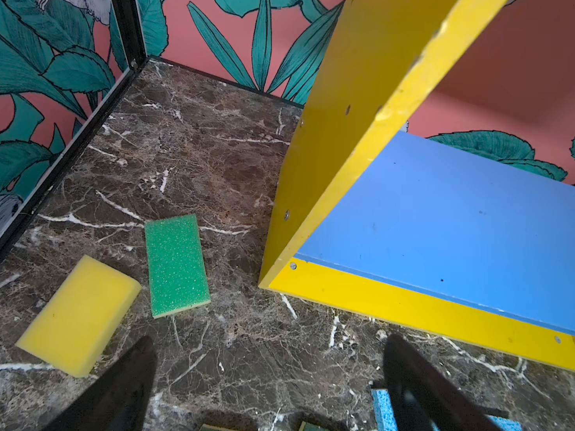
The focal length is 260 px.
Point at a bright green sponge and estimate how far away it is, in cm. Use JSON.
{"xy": [177, 266], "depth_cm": 33.9}
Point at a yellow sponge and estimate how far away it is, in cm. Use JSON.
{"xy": [80, 317], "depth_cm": 28.4}
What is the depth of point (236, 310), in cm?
34.7
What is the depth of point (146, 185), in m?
0.406
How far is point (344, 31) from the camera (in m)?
0.221
